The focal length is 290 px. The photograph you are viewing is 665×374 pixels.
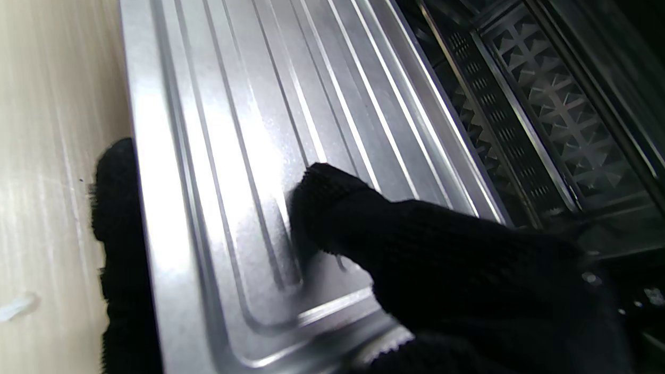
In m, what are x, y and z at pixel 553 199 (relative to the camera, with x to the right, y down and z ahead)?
(0.206, 0.012, 0.278)

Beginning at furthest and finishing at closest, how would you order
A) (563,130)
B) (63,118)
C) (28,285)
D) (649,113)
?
(563,130) → (649,113) → (63,118) → (28,285)

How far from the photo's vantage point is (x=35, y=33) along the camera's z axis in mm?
134

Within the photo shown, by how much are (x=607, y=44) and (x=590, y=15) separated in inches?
1.11

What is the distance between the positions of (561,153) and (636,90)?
0.068 meters

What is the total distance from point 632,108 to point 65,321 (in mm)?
381

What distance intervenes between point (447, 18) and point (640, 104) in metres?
0.174

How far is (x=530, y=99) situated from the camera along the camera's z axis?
29.3 cm

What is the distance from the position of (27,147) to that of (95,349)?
0.089m

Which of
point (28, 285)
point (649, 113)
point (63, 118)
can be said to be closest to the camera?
point (28, 285)

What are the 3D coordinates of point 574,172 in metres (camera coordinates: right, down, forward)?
(0.219, -0.013, 0.270)

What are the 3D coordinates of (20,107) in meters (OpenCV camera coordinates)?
(-0.138, -0.035, 0.119)

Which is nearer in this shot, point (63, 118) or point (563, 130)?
point (63, 118)

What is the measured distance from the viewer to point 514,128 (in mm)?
300

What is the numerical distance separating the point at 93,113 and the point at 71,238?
0.063 m

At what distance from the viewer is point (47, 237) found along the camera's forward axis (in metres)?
0.109

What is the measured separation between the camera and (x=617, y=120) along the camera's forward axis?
0.244 m

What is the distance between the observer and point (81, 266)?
11.3 cm

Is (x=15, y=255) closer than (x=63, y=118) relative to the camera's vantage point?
Yes

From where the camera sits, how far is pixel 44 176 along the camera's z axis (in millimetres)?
116

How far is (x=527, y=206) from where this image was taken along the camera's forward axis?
0.289 metres

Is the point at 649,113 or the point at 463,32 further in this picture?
the point at 463,32

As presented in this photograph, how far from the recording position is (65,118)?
0.129 metres
